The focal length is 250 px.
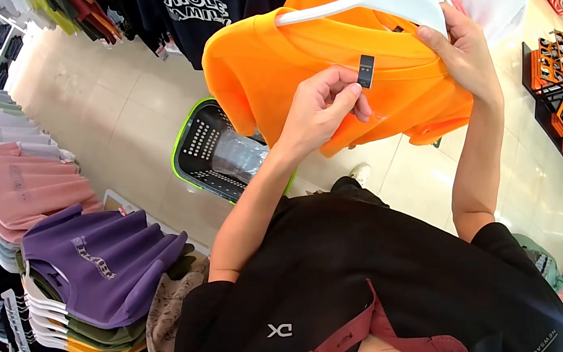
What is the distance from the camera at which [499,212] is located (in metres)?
1.853

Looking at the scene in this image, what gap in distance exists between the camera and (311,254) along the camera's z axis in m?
0.317

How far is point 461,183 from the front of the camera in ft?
1.028

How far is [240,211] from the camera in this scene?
334 millimetres

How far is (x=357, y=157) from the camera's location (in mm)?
1536

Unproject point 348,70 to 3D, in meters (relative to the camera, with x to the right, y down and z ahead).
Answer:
(0.070, -0.116, 0.246)

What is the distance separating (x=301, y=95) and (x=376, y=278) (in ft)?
0.707

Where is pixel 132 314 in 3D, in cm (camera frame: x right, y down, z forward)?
(-39.4, 34.0, 47.0)

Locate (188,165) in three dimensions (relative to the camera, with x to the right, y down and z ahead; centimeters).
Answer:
(-45.1, -5.3, 113.0)

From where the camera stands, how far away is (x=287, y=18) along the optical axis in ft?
0.718

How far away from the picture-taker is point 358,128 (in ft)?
1.862

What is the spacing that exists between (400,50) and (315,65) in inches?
4.12

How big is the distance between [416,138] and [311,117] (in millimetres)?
358

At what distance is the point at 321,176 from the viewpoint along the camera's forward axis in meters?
1.534

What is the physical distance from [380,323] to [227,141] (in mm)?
1385

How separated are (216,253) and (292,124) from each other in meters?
0.231

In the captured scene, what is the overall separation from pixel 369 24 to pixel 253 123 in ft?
1.122

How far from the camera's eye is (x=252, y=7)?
0.515 m
